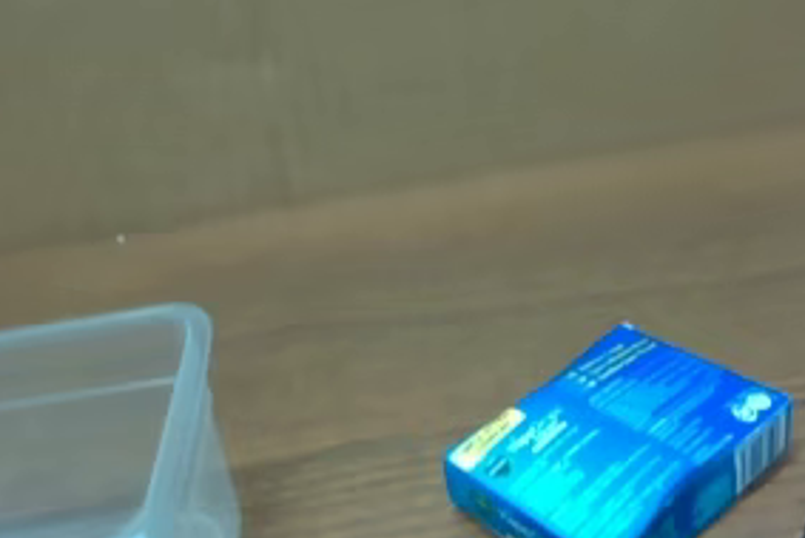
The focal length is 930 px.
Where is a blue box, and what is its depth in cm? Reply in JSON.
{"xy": [612, 465], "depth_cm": 33.9}
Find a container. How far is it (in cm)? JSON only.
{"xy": [44, 425], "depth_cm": 39.3}
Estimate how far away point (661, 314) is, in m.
0.46
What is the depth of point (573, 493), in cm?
33.2
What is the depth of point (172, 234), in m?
0.66
